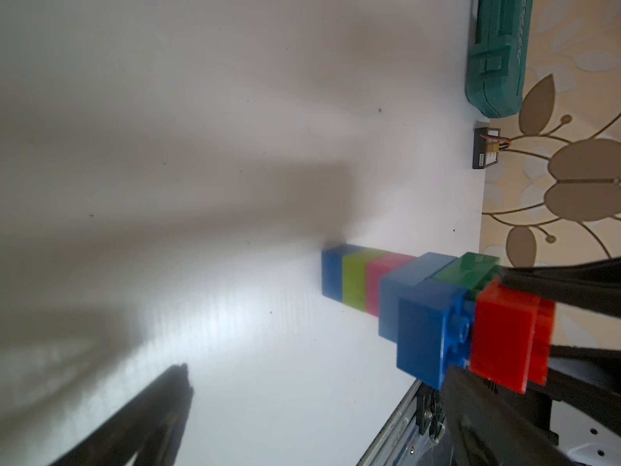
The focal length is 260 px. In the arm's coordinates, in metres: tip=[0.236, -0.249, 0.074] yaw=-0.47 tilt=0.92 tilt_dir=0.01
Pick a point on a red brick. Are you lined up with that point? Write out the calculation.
Red brick: at (504, 335)
Where the gripper would land, going straight down: (228, 329)
Gap right in the picture ~ 0.061 m
Gap up in the picture ~ 0.008 m (measured in the arm's xy plane; from this camera angle, the point appears below the landing spot)
Picture right, in the arm's axes = (cos(yaw), sin(yaw)) = (cos(-0.47), sin(-0.47)) = (0.892, -0.453)
Picture up, in the arm's axes = (-sin(yaw), cos(yaw)) = (0.453, 0.892)
Move = gap right * picture right + gap up * picture up = 0.061 * (0.892, -0.453) + 0.008 * (0.453, 0.892) = (0.058, -0.020) m
New position = tip + move = (0.236, -0.249) + (0.058, -0.020) = (0.294, -0.269) m
Length of the move = sqrt(0.058**2 + (-0.020)**2) = 0.061 m
Lined up (within 0.02 m)? 0.061 >= 0.02, so no
